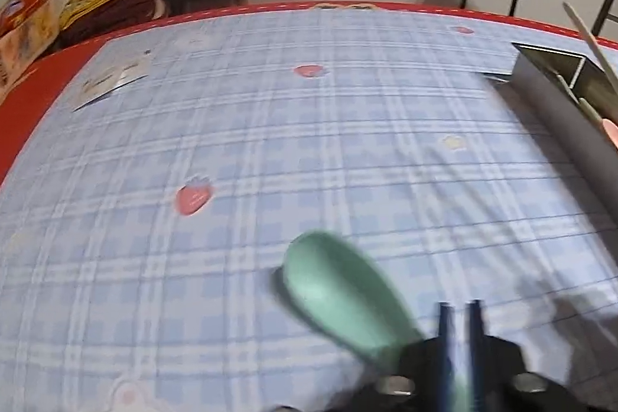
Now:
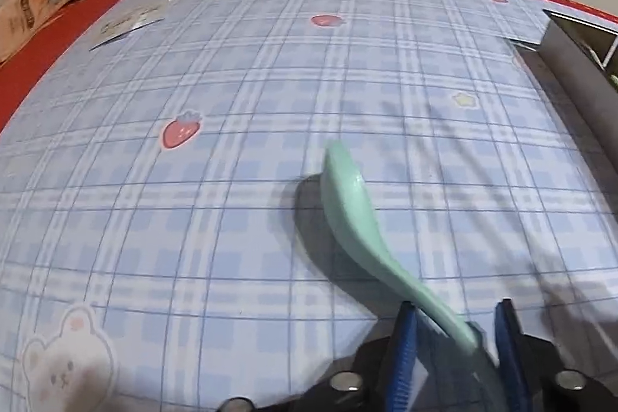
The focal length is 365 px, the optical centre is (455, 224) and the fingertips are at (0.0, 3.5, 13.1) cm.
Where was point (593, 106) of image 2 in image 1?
[568, 135]
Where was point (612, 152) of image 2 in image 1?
[590, 175]
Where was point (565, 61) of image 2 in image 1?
[537, 91]
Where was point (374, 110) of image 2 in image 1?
[375, 162]
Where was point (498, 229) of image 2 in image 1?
[503, 261]
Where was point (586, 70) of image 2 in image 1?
[558, 99]
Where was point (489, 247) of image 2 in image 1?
[498, 278]
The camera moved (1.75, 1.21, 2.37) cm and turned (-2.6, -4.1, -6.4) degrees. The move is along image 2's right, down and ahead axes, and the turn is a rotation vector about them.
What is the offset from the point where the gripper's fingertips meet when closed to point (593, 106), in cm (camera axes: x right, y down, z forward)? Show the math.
Match in image 1: (568, 135)
Lens distortion: too large to triangulate
Depth by eye: about 23.5 cm
Right of the camera: about 9.7 cm
Down from the camera: about -8.3 cm
From the fingertips = (right, down, depth) - fingertips = (9.7, -8.3, 23.5) - (0.0, 3.5, 13.1) = (9.7, -11.8, 10.4) cm
Between the fingers? no
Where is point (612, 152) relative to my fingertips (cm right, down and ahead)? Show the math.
Match in image 1: (590, 175)
Lens distortion: too large to triangulate
Depth by eye: about 22.1 cm
Right of the camera: about 10.4 cm
Down from the camera: about -4.8 cm
From the fingertips = (right, down, depth) - fingertips = (10.4, -4.8, 22.1) - (0.0, 3.5, 13.1) = (10.4, -8.3, 9.0) cm
Between the fingers? no
